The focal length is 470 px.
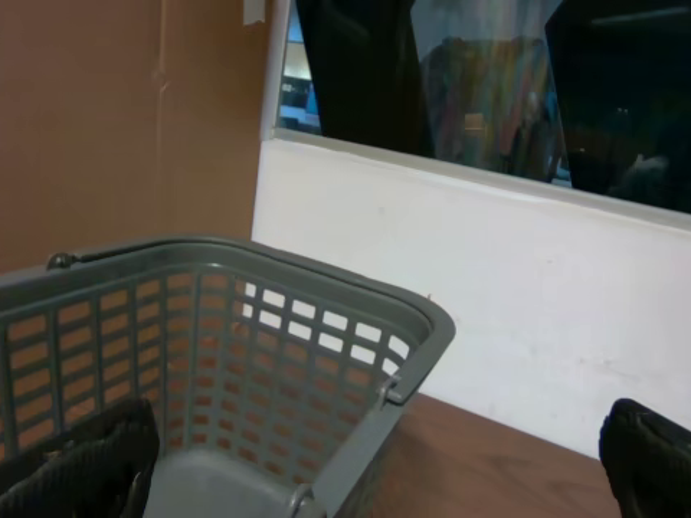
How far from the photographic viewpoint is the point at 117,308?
1.330 ft

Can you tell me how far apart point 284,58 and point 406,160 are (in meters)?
0.273

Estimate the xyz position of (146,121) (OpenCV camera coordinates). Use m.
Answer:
(-0.244, -0.169, 0.590)

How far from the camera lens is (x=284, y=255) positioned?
1.514 ft

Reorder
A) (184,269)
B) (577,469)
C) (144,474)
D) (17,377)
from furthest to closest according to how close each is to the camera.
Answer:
(577,469), (184,269), (17,377), (144,474)

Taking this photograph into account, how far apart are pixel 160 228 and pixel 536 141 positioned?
1.787 ft

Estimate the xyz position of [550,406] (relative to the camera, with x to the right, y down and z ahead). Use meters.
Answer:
(0.312, 0.224, 0.687)

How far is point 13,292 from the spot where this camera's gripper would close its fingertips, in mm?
328

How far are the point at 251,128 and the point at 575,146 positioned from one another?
49.7 cm

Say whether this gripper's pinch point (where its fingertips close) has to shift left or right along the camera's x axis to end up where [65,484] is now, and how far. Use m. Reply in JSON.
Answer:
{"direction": "left", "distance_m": 0.049}

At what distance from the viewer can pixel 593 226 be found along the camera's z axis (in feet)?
2.032

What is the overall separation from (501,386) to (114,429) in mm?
710

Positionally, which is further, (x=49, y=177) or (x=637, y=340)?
(x=637, y=340)

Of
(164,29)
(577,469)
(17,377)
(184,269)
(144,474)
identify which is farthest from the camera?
(577,469)

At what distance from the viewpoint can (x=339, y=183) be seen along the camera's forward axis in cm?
77.1

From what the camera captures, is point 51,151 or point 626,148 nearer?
point 51,151

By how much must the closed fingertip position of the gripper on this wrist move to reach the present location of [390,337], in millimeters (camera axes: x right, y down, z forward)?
(36, 36, 322)

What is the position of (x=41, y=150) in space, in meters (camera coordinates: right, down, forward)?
(-0.305, -0.109, 0.487)

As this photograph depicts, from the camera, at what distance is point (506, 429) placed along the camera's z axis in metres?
0.705

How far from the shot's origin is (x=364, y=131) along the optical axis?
2.523 feet

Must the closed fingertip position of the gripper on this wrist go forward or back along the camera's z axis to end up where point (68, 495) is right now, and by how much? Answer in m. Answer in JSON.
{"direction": "back", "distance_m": 0.019}

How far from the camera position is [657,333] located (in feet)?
1.989

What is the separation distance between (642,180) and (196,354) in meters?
0.609

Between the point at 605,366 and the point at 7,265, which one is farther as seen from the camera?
the point at 605,366

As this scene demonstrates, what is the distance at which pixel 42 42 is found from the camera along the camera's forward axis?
463 mm

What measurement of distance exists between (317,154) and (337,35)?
194 mm

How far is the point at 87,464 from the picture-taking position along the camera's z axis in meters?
0.080
